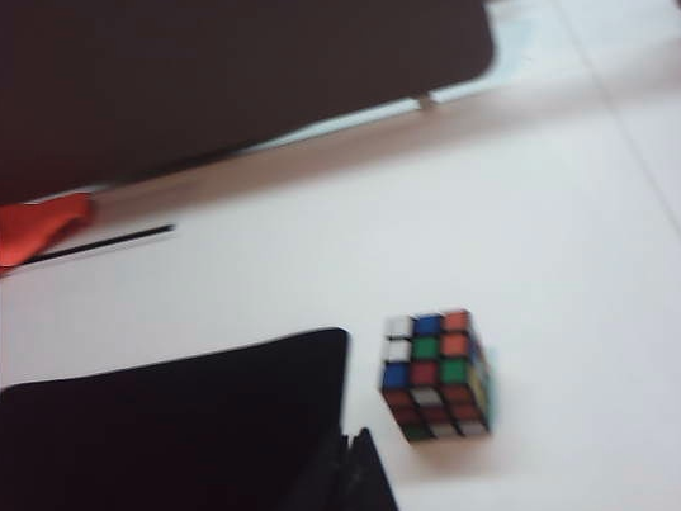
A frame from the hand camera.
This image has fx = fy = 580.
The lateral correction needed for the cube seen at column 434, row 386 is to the right.
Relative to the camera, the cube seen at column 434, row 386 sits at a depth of 34.3 centimeters.
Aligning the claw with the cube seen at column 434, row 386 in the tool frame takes 2.2 centimeters to the right and 17.7 centimeters down.
